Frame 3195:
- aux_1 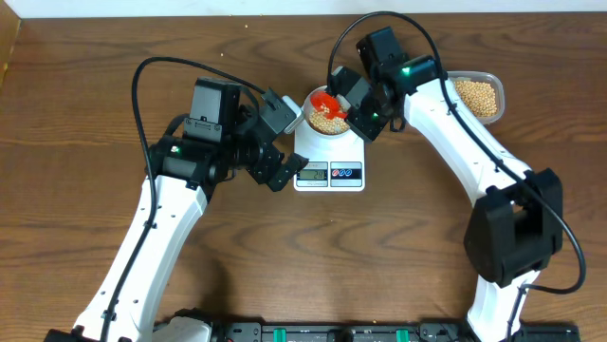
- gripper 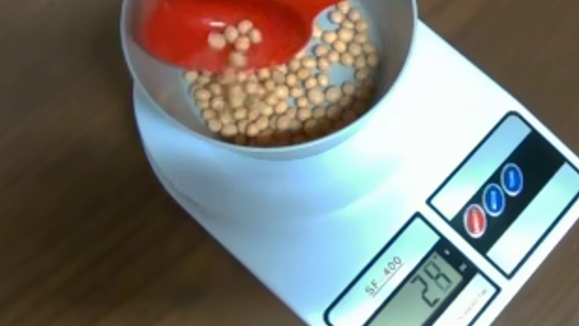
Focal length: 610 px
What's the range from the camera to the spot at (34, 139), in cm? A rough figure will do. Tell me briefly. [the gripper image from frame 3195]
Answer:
Depth: 35 cm.
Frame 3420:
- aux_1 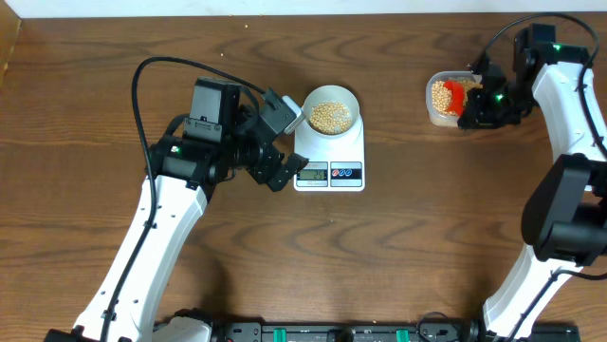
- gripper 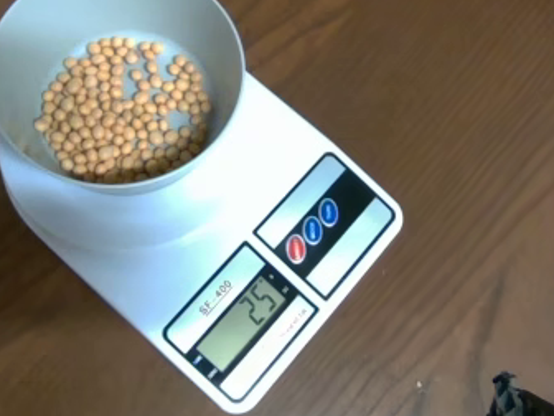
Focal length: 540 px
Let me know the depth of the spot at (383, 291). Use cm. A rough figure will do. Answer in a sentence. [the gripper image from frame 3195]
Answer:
I'd estimate 28 cm.
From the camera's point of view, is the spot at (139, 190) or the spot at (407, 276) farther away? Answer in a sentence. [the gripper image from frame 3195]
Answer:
The spot at (139, 190) is farther.
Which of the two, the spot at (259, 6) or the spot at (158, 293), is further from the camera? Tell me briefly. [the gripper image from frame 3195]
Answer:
The spot at (158, 293), by depth.
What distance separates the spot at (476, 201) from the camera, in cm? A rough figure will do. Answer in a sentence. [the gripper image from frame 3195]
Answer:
It's 29 cm away.
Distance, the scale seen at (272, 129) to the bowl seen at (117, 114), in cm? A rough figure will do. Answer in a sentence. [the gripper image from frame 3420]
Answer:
That's roughly 9 cm.
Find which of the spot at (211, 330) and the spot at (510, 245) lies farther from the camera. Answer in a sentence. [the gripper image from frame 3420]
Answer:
The spot at (510, 245), it's more distant.
